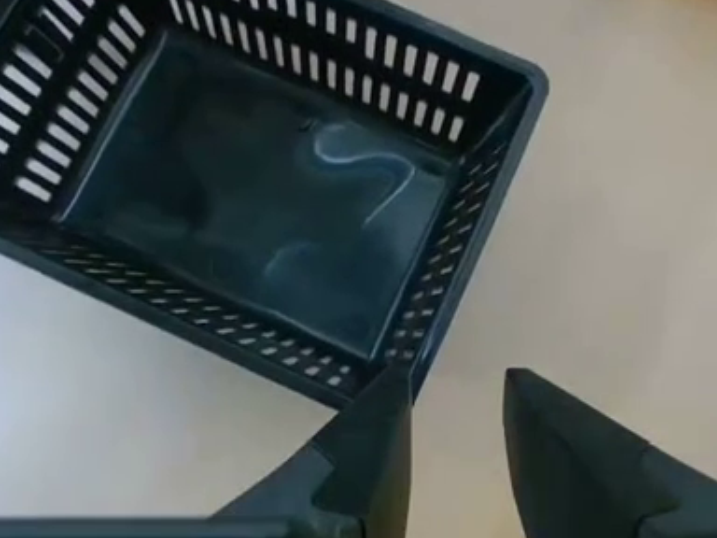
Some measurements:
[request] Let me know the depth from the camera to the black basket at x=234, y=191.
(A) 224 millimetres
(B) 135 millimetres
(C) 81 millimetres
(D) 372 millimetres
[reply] (A) 224 millimetres
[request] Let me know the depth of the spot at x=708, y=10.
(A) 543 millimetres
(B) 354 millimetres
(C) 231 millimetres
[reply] (C) 231 millimetres
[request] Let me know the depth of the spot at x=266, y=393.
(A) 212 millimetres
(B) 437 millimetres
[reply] (A) 212 millimetres
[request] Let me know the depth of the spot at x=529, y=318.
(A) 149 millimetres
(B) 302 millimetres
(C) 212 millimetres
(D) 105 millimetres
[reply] (C) 212 millimetres
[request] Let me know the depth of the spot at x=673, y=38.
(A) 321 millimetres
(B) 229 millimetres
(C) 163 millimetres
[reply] (B) 229 millimetres
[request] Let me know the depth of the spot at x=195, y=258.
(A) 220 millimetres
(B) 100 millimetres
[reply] (A) 220 millimetres
